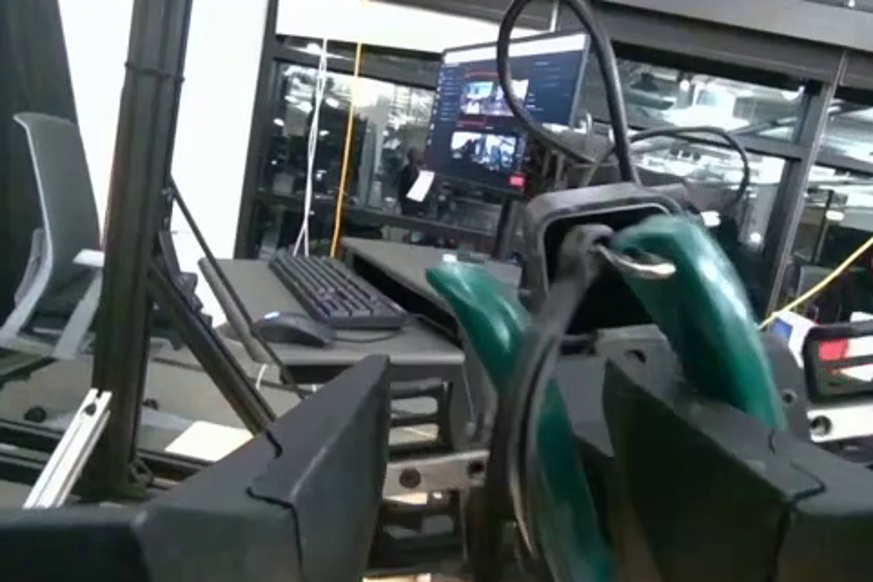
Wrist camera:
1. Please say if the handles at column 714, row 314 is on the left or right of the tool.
Hmm, right.
